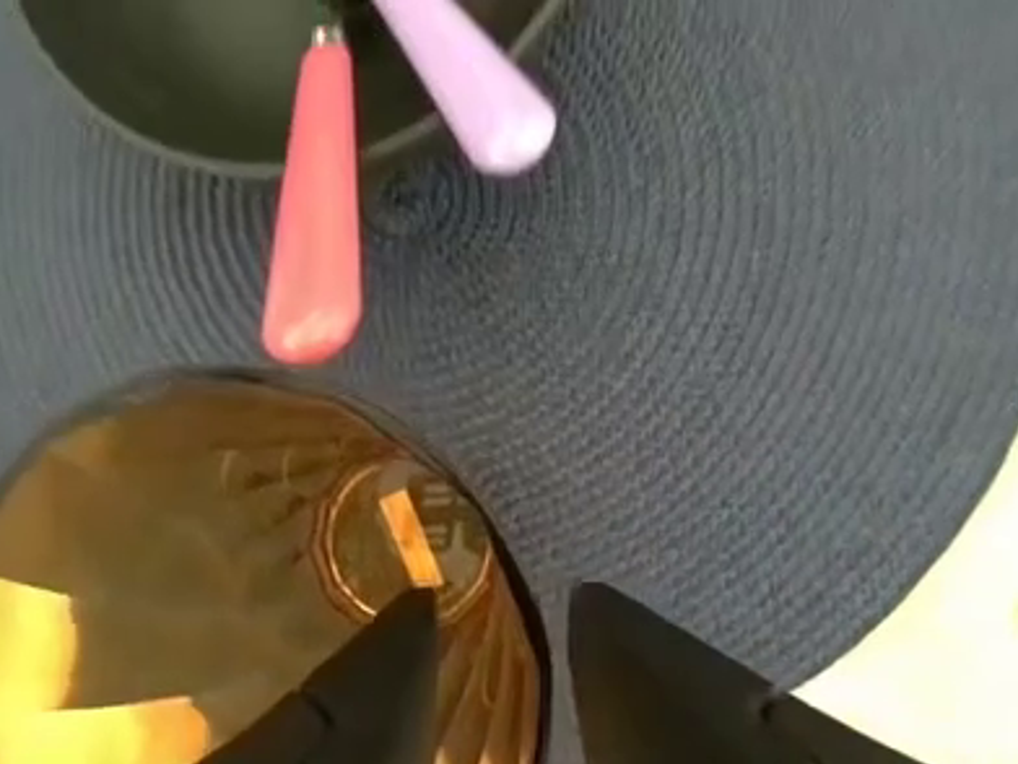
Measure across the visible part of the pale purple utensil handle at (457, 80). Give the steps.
True size ≈ 1.6 cm
Opposite edges: (432, 96), (503, 52)
Apparent size = √((503 - 432)² + (96 - 52)²) = 84 px
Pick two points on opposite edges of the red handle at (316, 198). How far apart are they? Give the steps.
True size ≈ 1.5 cm
Opposite edges: (281, 198), (357, 198)
Apparent size = 357 - 281 = 76 px
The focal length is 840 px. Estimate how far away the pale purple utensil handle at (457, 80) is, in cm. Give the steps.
Depth = focal length · true size / apparent size = 840 · 1.6 / 84 = 16.0 cm
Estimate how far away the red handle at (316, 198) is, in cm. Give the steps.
Depth = focal length · true size / apparent size = 840 · 1.5 / 76 = 16.6 cm
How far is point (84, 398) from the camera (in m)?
0.284
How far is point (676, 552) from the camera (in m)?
0.253
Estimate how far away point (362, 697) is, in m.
0.072
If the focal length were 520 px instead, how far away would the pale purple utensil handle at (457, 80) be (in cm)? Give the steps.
Depth = focal length · true size / apparent size = 520 · 1.6 / 84 = 9.9 cm
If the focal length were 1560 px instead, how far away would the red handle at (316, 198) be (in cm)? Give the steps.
Depth = focal length · true size / apparent size = 1560 · 1.5 / 76 = 30.8 cm
